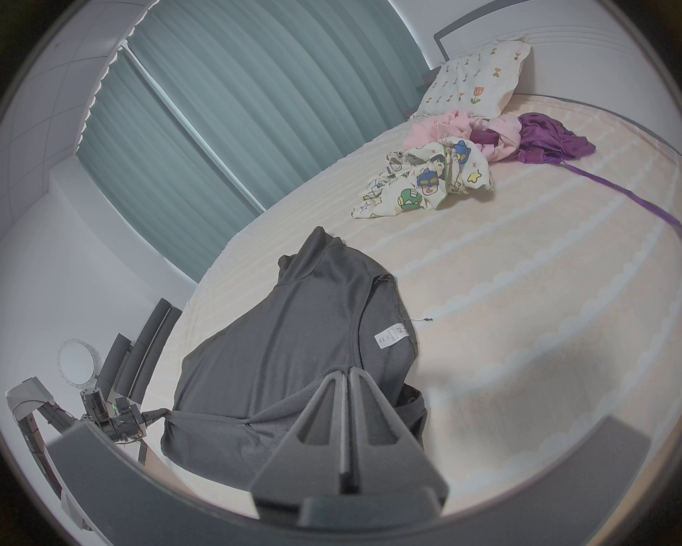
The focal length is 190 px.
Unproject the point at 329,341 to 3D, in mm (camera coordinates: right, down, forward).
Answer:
(-15, 87, 231)

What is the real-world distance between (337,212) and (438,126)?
313 millimetres

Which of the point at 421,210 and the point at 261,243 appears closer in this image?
the point at 421,210

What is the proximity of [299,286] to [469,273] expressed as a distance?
27.4cm

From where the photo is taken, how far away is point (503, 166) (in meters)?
0.26

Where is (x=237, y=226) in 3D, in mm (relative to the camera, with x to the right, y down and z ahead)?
(-1054, -470, 1741)

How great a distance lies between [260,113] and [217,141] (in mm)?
432

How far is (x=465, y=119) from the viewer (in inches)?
9.45

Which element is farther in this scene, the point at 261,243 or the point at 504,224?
the point at 261,243

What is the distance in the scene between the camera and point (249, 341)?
326 millimetres

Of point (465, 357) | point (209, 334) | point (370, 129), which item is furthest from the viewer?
point (370, 129)

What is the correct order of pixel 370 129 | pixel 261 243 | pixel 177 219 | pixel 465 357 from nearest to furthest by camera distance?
pixel 465 357 → pixel 261 243 → pixel 370 129 → pixel 177 219

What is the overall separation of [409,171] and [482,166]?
0.548ft

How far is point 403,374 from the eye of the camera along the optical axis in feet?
0.49

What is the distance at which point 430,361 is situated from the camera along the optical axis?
0.16m

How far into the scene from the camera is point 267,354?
0.28 m

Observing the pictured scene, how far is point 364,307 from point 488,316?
0.14 meters

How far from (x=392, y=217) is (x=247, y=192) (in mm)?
1613

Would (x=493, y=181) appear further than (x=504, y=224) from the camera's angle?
Yes

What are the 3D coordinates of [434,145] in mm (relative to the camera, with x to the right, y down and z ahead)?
(158, -216, 262)

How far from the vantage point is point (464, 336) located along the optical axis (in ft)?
0.49

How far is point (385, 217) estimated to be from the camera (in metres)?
0.35

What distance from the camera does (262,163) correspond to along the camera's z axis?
1360mm
